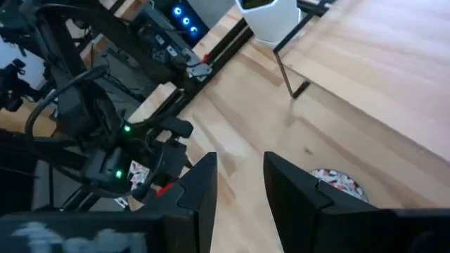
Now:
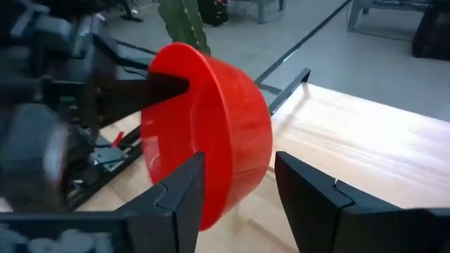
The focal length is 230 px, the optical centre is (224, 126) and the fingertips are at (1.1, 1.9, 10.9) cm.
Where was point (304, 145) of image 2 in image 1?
[337, 53]
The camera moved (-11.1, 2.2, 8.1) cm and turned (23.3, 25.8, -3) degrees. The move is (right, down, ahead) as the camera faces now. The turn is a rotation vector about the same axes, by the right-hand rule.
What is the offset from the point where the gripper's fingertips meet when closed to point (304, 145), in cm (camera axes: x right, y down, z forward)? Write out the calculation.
In image 1: (337, 53)
Lens distortion: small
With the camera's turn undone = (337, 53) rotated by (-23.3, -25.8, 3) degrees = (223, 155)
Disparity in x = 223 - 304 = -81 px
Pixels from centre = 223 - 224 = -1 px
Depth = (focal length * move right - pixels from centre * move ahead) / disparity = (230 * (-11.1) - (-1) * 8.1) / (-81) = (-2553 - (-8.1)) / (-81) = -2544.9 / (-81) = 31.4 cm
Right of the camera = (x - centre x) * depth / focal length = (304 - 224) * 31.4 / 230 = 10.9 cm
Down from the camera = (y - centre y) * depth / focal length = (145 - 126) * 31.4 / 230 = 2.6 cm
Offset = (right, down, depth) - fingertips = (10.9, 2.6, 31.4) - (1.1, 1.9, 10.9) = (9.8, 0.7, 20.5) cm
If I closed now, would that point be between the fingertips? no
